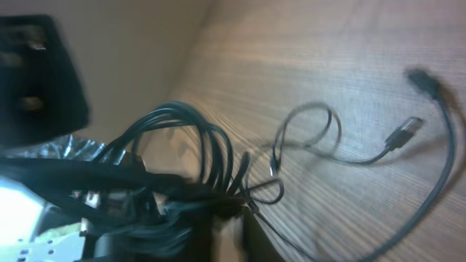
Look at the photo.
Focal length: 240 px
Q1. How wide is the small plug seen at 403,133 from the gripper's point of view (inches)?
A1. Approx. 0.6 inches.

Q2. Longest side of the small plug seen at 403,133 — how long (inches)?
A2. Approx. 1.4 inches.

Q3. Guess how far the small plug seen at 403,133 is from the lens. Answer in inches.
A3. Approx. 8.3 inches.

